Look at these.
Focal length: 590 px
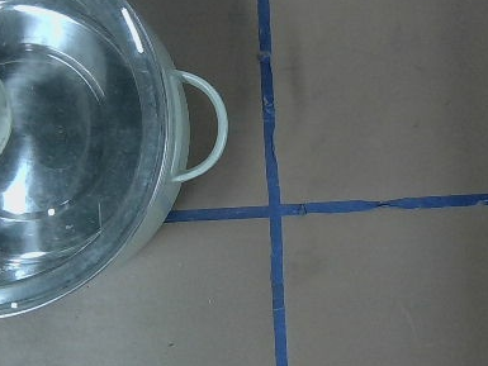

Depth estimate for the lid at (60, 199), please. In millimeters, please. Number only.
435

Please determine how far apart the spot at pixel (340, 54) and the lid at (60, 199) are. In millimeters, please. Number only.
255

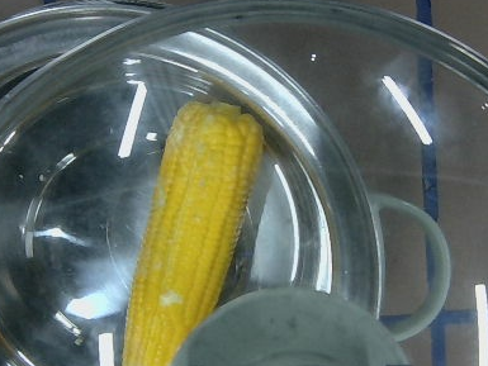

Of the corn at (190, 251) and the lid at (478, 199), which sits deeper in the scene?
lid

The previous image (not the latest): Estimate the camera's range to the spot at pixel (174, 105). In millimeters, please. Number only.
375

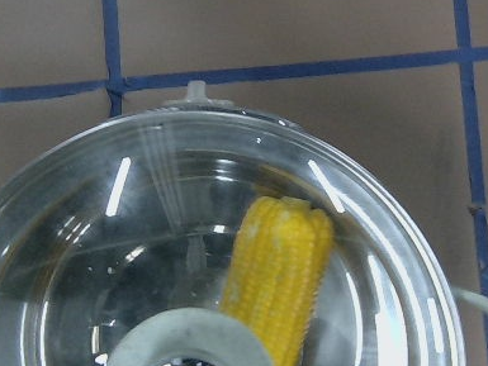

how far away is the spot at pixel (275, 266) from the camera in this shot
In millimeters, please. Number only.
304

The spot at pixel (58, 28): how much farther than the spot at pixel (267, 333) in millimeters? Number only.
101

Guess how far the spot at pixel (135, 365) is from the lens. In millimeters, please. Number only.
223

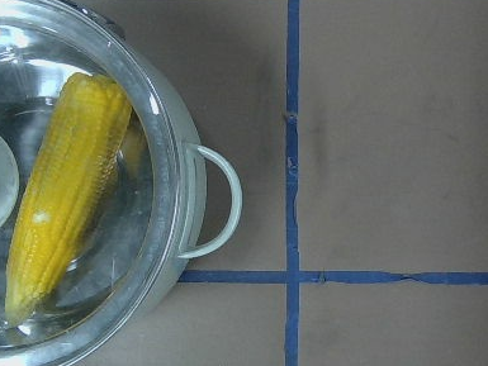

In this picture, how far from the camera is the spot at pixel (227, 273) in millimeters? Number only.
479

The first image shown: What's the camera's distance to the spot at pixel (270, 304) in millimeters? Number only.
500

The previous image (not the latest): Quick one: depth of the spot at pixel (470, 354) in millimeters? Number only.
396

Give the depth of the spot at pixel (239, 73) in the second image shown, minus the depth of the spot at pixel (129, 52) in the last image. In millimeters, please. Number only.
-112

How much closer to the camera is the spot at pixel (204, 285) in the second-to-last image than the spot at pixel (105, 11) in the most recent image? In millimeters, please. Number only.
128

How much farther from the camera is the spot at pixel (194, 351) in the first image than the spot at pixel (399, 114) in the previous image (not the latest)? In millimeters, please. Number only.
96

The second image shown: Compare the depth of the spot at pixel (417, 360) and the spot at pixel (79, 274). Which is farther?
spot at pixel (417, 360)

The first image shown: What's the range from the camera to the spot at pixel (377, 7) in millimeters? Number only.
496

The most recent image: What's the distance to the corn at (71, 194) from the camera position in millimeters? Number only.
395

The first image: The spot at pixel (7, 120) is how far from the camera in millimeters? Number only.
332

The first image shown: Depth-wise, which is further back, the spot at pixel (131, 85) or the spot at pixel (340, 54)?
spot at pixel (340, 54)

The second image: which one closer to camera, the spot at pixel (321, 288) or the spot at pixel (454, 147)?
spot at pixel (321, 288)

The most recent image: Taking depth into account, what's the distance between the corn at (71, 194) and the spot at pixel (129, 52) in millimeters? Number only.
107

